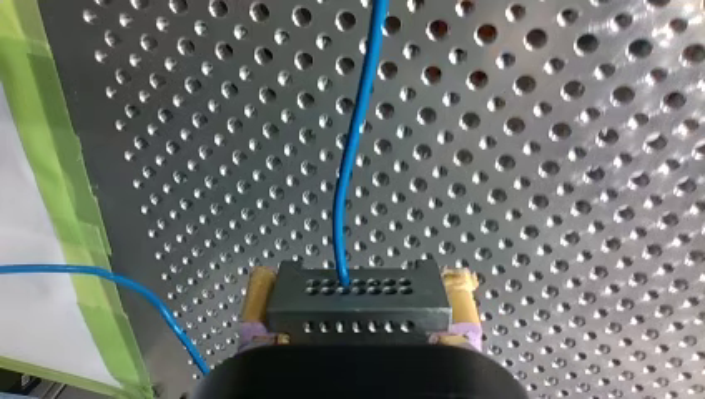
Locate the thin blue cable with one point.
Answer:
(350, 160)

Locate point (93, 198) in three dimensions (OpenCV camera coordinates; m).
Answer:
(-0.169, -0.010, 0.326)

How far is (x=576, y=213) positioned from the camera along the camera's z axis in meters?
0.252

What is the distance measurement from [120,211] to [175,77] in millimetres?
116

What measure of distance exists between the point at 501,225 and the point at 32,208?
1.027 ft

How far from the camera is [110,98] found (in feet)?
0.900

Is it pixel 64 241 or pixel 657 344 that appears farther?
pixel 64 241

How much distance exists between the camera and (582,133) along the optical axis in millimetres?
226

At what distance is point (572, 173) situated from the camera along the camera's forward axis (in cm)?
23.9

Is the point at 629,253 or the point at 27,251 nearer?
the point at 629,253

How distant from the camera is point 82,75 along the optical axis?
270 mm

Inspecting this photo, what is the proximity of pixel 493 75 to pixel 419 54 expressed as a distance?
3.3 cm

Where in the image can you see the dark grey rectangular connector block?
(358, 301)

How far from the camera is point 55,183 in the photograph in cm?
32.6

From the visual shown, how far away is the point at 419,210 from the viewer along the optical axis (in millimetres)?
276

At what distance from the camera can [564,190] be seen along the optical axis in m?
0.247

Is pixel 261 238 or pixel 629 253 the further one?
pixel 261 238

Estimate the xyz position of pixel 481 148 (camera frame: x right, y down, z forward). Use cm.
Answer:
(6.1, -3.1, 24.1)

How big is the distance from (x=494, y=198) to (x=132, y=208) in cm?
22.5
